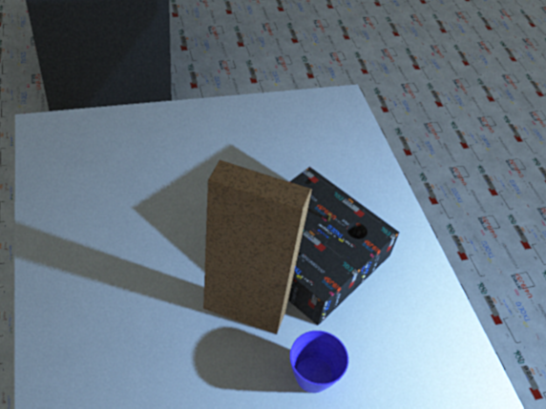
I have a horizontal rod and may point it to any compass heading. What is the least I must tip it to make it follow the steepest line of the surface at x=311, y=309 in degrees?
90

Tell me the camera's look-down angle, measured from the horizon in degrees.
50

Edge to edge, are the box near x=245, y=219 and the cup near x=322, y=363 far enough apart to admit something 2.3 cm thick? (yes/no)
Yes

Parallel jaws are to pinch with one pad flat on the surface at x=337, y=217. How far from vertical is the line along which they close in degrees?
0

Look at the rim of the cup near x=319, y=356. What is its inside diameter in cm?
6.5

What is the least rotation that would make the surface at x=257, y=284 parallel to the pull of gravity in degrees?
0

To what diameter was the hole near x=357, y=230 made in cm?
2.8

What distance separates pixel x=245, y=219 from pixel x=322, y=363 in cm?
23.2

